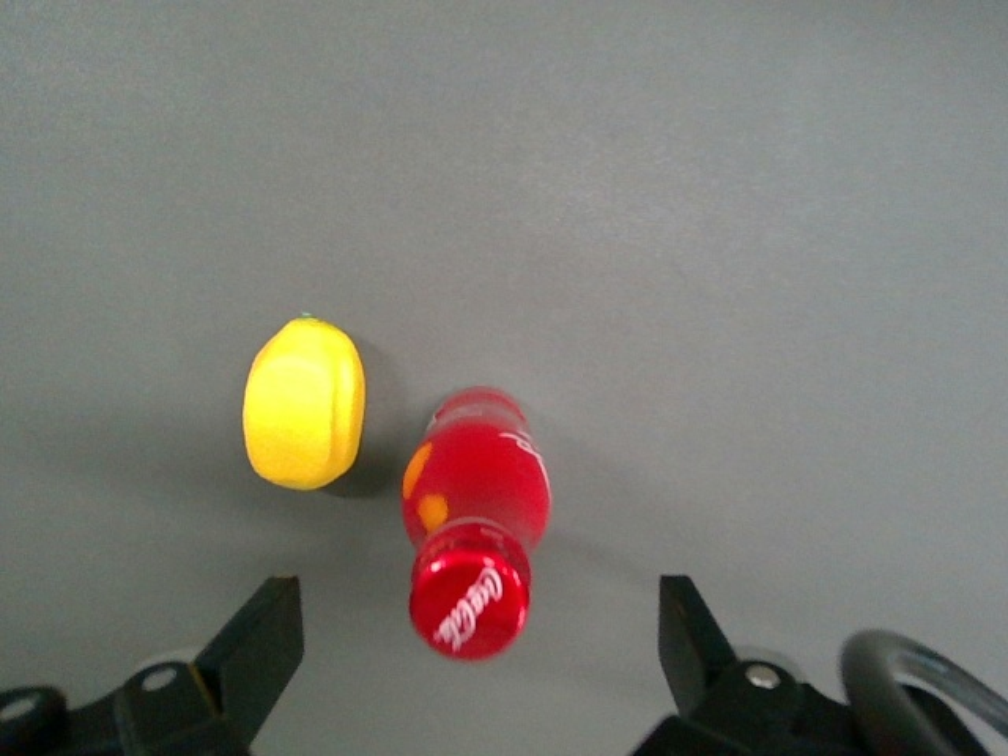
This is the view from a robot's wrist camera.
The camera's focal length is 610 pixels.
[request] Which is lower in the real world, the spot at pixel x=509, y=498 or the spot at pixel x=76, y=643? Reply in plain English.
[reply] Of the spot at pixel x=509, y=498 and the spot at pixel x=76, y=643, the spot at pixel x=76, y=643 is lower.
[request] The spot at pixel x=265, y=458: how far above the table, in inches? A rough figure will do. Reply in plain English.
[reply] The spot at pixel x=265, y=458 is 2 inches above the table.
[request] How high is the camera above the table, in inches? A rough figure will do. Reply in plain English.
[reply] The lens's height over the table is 12 inches.
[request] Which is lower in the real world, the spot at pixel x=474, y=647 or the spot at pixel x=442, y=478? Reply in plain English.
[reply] The one that's lower is the spot at pixel x=442, y=478.
